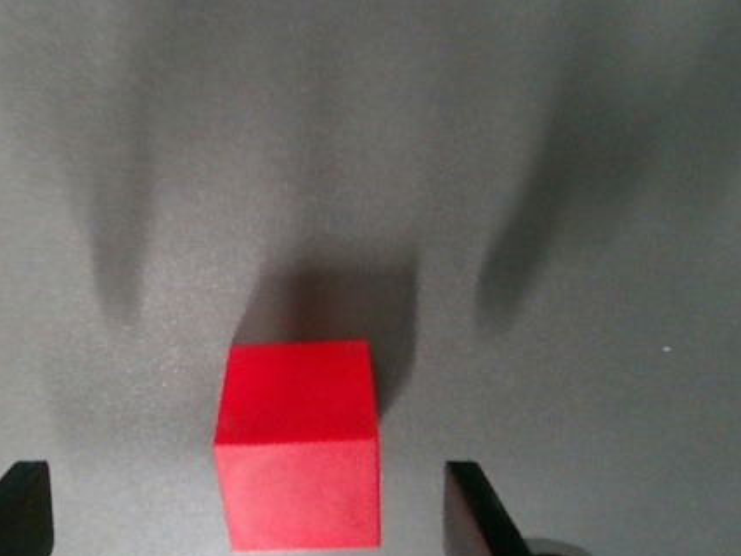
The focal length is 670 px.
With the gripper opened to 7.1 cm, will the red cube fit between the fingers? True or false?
True
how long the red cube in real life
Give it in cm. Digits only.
4.9
